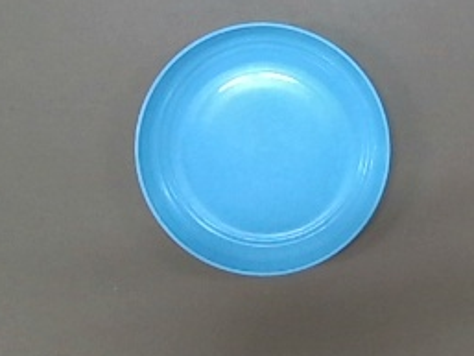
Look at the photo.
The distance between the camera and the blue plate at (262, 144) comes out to 0.58 metres.
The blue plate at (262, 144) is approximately 0.20 metres in width.
